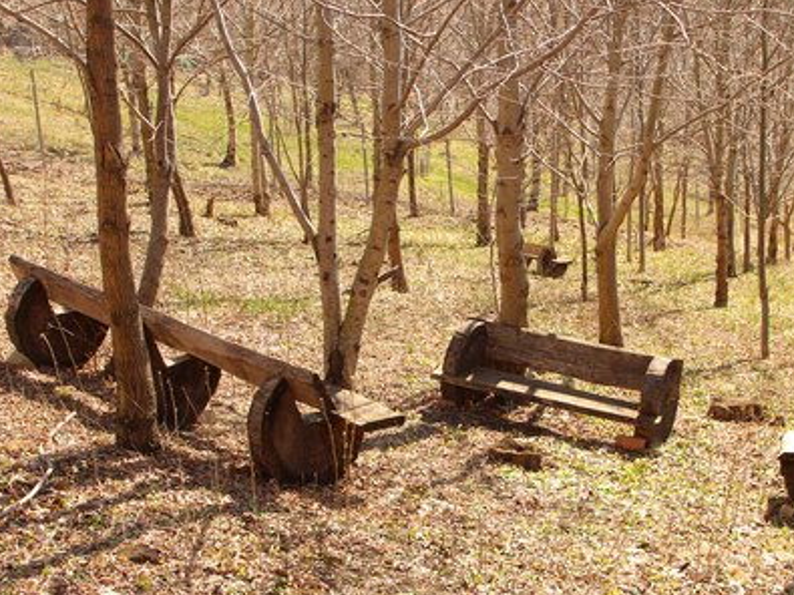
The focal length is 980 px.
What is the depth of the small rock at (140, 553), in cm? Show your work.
Edges: (118, 551), (160, 556)
Actual size ≈ 21.6 cm
Size in pixels = √((160 - 118)² + (556 - 551)²) = 42 px
Depth = focal length · actual size / size in pixels = 980 · 21.6 / 42 = 504.0 cm
